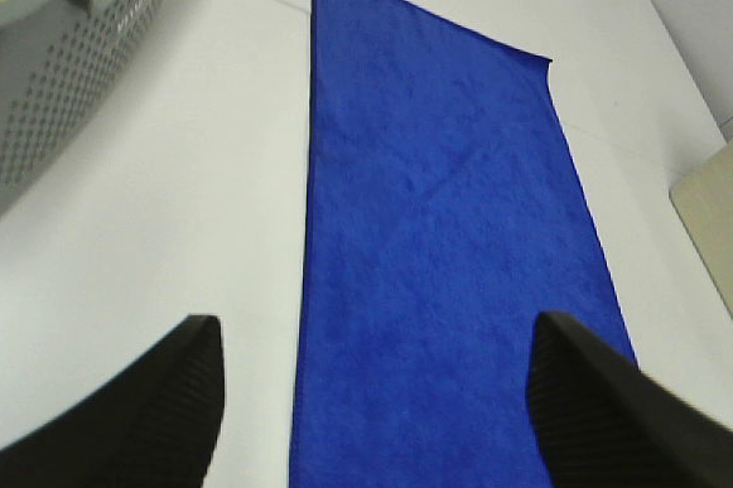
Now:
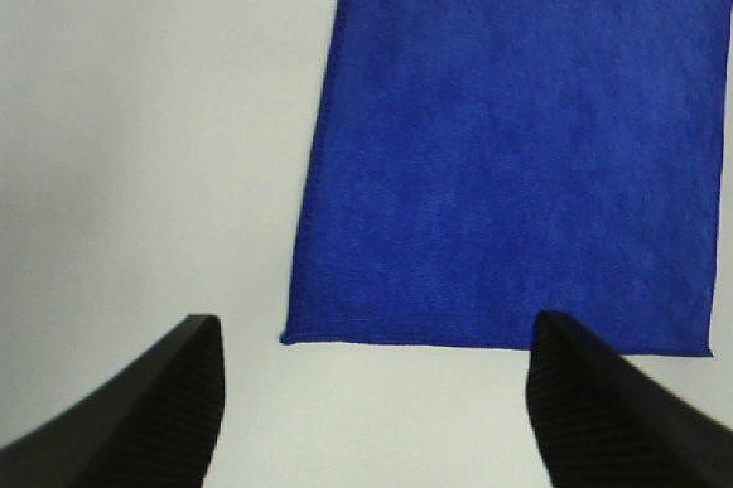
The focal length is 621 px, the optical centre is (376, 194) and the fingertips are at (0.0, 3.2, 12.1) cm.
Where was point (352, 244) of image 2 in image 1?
[333, 454]
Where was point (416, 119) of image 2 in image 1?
[369, 358]
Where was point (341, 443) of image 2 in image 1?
out of view
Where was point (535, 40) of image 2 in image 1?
[449, 298]
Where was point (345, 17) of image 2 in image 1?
[308, 297]
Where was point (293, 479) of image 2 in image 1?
out of view
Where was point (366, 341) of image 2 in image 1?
out of view
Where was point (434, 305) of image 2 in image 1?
out of view
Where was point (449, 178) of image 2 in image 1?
[402, 399]
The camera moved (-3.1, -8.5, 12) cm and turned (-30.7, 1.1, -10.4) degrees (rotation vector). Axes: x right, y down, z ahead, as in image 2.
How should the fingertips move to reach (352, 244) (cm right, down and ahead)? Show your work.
Match in image 1: (333, 454)
Lens distortion: small
Corrected for the turn = (333, 454) rotated by (30.7, -1.1, 10.4) degrees = (310, 97)
Shift in y = 97 − 244 = -147 px
Pixels from centre = 97 − 194 = -97 px
Depth = (focal length × move down − pixels from centre × move ahead) ÷ shift = (621 × (-8.5) − (-97) × 12) ÷ (-147) = (-5278.5 − (-1164)) ÷ (-147) = -4114.5 ÷ (-147) = 28.0 cm
Right of the camera = (x − centre x) × depth ÷ focal length = (352 − 376) × 28.0 ÷ 621 = -1.1 cm
Down from the camera = (y − centre y) × depth ÷ focal length = (244 − 194) × 28.0 ÷ 621 = 2.3 cm
From the fingertips = (right, down, depth) − fingertips = (-1.1, 2.3, 28.0) − (0.0, 3.2, 12.1) = (-1.1, -0.9, 15.9) cm
Is that point where the fingertips would close? no
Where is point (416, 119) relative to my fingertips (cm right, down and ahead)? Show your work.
Match in image 1: (369, 358)
Lens distortion: small
Corrected for the turn = (369, 358) rotated by (30.7, -1.1, 10.4) degrees = (358, 14)
Shift in y = 14 − 119 = -105 px
Pixels from centre = 14 − 194 = -180 px
Depth = (focal length × move down − pixels from centre × move ahead) ÷ shift = (621 × (-8.5) − (-180) × 12) ÷ (-105) = (-5278.5 − (-2160)) ÷ (-105) = -3118.5 ÷ (-105) = 29.7 cm
Right of the camera = (x − centre x) × depth ÷ focal length = (416 − 376) × 29.7 ÷ 621 = 1.9 cm
Down from the camera = (y − centre y) × depth ÷ focal length = (119 − 194) × 29.7 ÷ 621 = -3.6 cm
From the fingertips = (right, down, depth) − fingertips = (1.9, -3.6, 29.7) − (0.0, 3.2, 12.1) = (1.9, -6.8, 17.6) cm
Is that point where the fingertips would close? no
